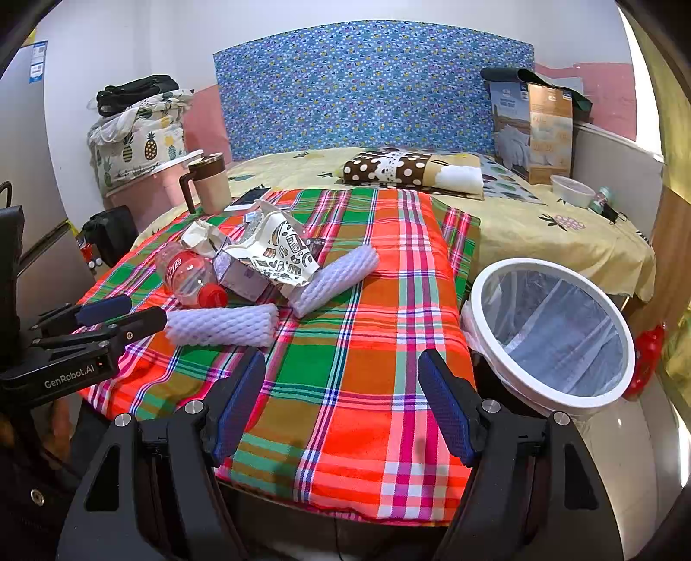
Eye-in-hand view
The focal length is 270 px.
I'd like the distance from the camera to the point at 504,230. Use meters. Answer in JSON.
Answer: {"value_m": 0.572}
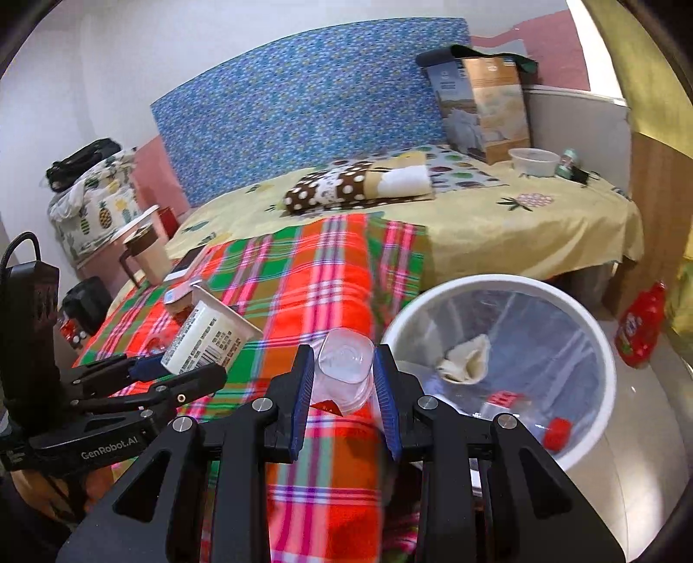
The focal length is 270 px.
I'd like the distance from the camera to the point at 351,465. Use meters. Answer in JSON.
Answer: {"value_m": 0.165}
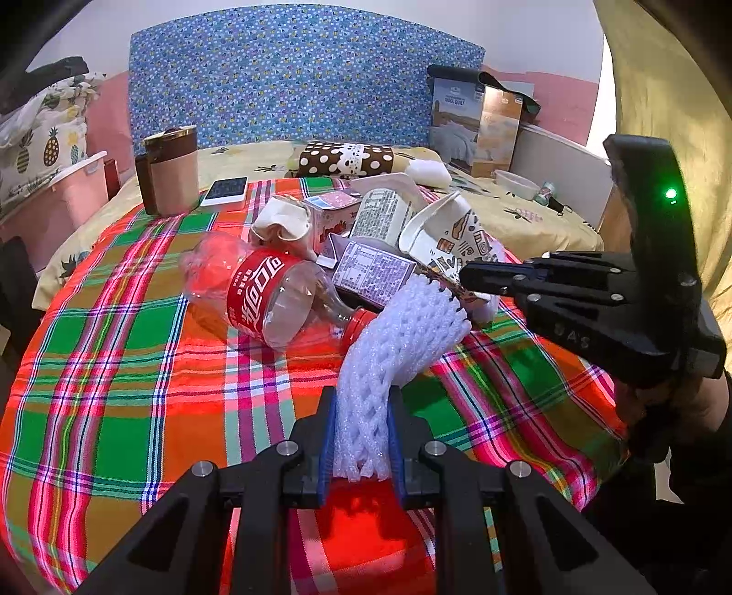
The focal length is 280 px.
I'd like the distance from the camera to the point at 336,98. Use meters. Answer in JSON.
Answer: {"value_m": 1.094}
